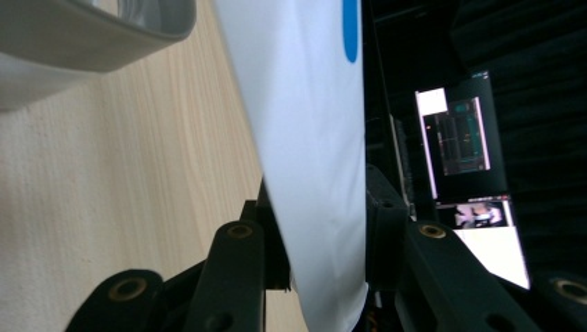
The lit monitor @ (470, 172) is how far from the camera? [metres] 1.721 metres
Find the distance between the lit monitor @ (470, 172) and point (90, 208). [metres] 1.920 metres
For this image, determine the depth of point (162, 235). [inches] 8.4 inches
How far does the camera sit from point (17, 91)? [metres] 0.120 metres
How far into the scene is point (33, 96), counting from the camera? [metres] 0.131 metres
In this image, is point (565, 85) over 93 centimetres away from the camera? yes
